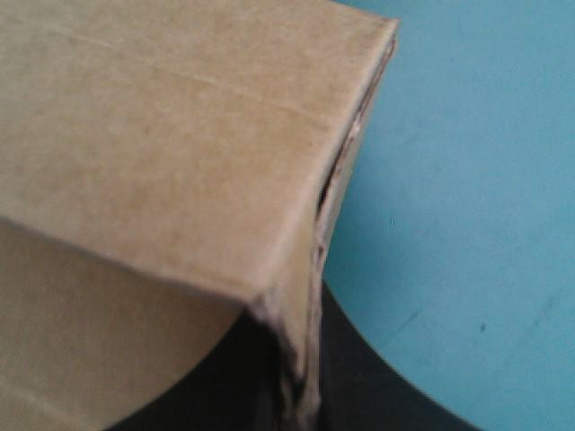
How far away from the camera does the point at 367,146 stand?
251 mm

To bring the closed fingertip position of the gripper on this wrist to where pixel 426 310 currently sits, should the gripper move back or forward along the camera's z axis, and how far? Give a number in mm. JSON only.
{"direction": "forward", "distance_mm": 123}

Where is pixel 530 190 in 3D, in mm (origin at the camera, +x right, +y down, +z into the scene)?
(128, -2, 236)

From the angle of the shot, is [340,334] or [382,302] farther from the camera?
[382,302]

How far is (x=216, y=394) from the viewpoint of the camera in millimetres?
68

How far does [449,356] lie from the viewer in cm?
24.4

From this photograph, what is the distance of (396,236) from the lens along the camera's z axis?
0.248m

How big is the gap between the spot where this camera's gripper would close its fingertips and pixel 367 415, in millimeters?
60

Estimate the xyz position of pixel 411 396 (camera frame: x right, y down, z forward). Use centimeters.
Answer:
(1.9, 3.1, 6.9)

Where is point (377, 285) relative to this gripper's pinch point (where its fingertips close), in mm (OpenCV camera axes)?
(50, 19, 127)

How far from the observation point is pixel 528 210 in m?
0.236

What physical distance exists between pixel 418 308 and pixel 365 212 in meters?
0.060

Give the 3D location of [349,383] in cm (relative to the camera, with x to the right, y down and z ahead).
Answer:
(1.0, 3.1, 7.3)

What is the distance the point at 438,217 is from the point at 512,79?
0.082m

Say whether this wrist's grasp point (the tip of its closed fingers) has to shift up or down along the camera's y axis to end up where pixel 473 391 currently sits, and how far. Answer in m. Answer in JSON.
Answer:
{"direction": "down", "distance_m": 0.074}

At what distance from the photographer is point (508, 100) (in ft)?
0.777

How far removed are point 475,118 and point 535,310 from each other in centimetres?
10.7

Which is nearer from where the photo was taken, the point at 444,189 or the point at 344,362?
the point at 344,362

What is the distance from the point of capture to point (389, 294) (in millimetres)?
249

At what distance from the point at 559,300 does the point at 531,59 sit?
12.7cm

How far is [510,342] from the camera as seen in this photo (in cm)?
23.9

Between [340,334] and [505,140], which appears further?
[505,140]

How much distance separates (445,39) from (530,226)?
0.110 m

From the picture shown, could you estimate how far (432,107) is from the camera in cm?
24.3
